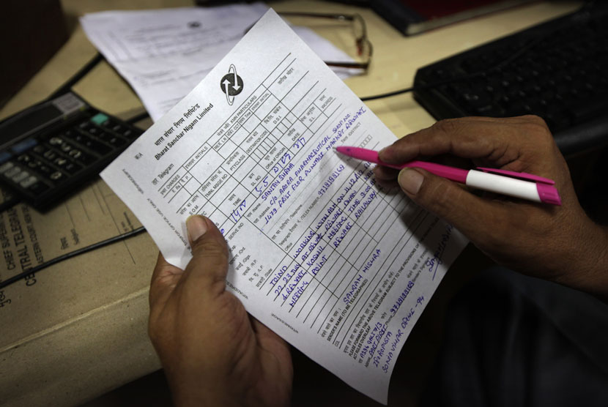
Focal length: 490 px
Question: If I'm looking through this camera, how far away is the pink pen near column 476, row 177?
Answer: ~28.7 cm

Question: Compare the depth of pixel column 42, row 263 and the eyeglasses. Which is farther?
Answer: the eyeglasses

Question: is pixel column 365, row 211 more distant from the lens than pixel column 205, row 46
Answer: no

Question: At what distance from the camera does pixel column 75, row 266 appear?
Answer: ~30.0 cm

